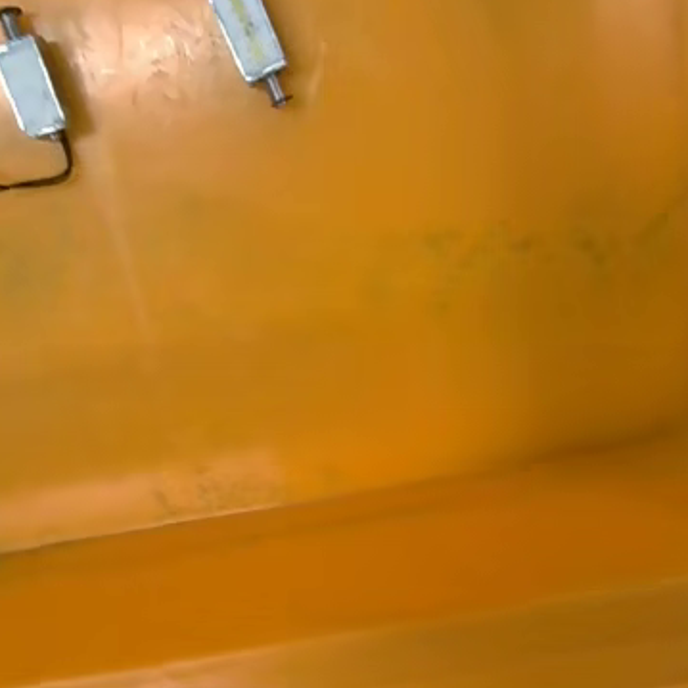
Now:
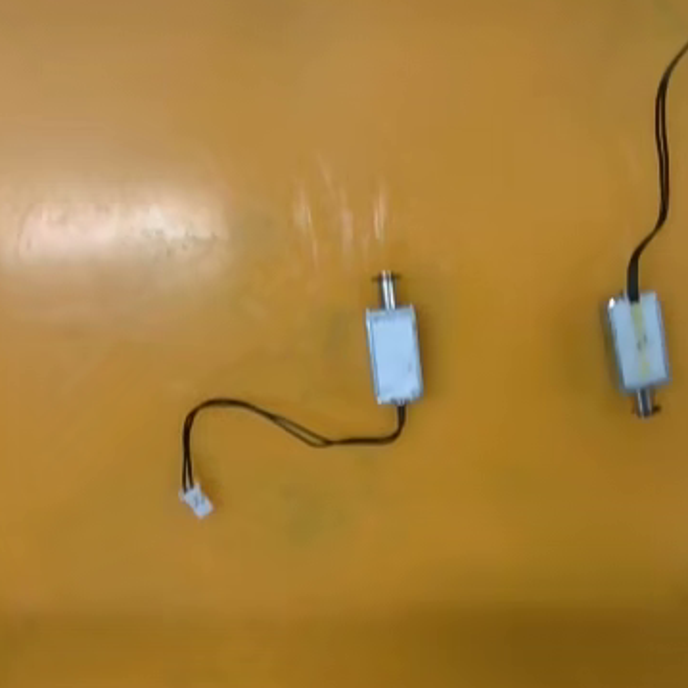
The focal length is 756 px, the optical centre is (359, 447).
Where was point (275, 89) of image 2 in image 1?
out of view
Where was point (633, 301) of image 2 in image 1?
out of view
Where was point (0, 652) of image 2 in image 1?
out of view
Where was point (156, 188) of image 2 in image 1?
out of view
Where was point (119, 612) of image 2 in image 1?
out of view
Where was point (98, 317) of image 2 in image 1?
out of view
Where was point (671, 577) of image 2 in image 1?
[360, 269]
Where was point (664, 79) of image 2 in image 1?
out of view
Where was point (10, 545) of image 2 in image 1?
out of view
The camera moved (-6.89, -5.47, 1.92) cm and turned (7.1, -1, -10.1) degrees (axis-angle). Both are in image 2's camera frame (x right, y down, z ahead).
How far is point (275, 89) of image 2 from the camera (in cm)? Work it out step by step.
Same point in image 1: out of view, so can't triangulate
Estimated depth ≈ 16.8 cm
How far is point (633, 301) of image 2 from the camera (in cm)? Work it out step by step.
Same point in image 1: out of view, so can't triangulate
Estimated depth ≈ 16.3 cm
